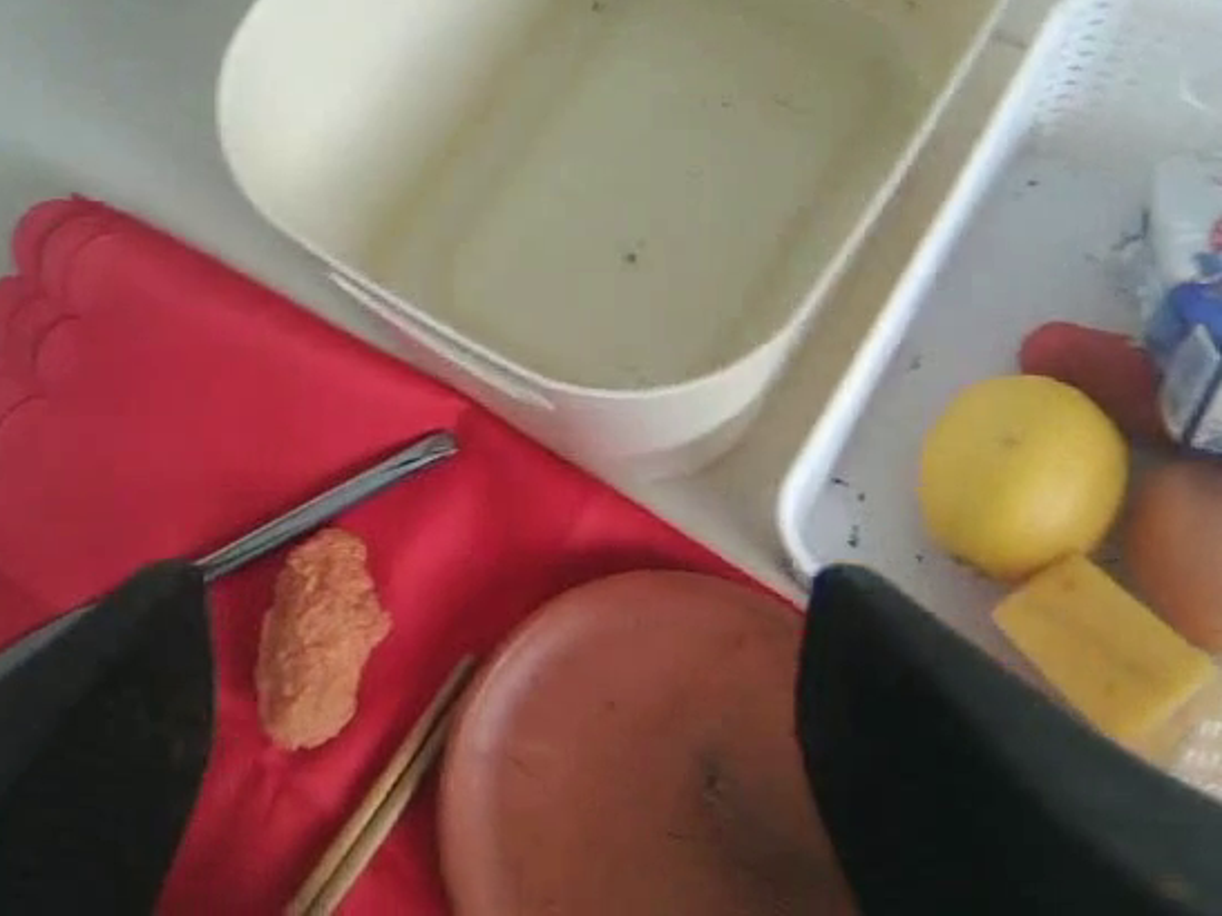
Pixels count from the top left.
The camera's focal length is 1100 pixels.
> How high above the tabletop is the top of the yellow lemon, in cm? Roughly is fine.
Its top is 6 centimeters up.
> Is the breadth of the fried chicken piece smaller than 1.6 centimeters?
no
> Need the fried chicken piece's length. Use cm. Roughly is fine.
It comes to about 7 centimeters.
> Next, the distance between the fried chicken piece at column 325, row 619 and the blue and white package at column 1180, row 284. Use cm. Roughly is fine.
28 centimeters or so.
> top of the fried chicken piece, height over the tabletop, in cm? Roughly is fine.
It reaches 3 centimeters.
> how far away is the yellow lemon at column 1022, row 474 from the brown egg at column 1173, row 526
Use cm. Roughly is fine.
Roughly 5 centimeters.
